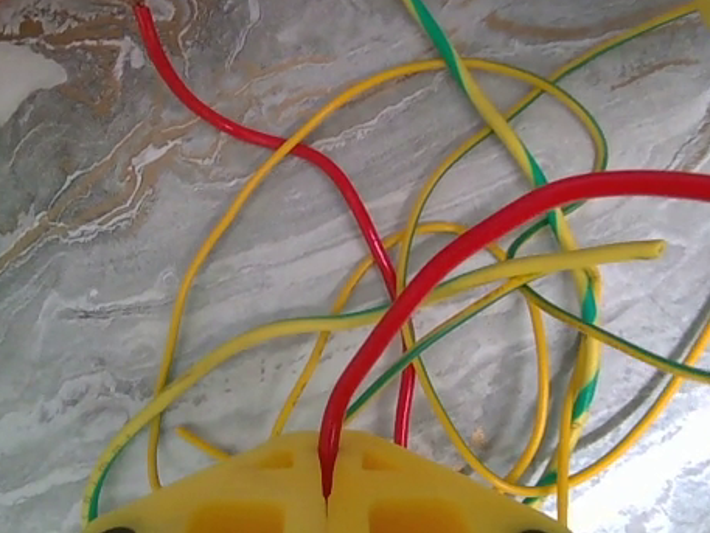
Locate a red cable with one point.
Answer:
[496, 232]

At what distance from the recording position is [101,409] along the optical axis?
0.128m

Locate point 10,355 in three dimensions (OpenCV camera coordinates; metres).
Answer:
(-0.075, 0.019, 0.128)

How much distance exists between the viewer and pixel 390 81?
0.128m

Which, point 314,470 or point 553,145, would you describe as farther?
point 553,145

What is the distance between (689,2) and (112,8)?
123mm

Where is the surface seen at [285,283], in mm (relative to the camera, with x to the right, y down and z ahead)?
(-15, 3, 127)

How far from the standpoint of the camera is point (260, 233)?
12.8 cm

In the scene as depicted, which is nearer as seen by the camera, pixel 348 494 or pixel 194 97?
pixel 348 494

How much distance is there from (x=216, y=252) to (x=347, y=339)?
0.108 feet

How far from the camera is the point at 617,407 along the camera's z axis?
0.126 m

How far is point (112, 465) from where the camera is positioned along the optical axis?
12.8 cm

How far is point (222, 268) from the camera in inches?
5.03

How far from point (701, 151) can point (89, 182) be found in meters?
0.128

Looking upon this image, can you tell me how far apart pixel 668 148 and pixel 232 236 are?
3.60 inches

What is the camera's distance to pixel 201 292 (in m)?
0.128

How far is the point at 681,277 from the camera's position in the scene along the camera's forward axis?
12.6 centimetres
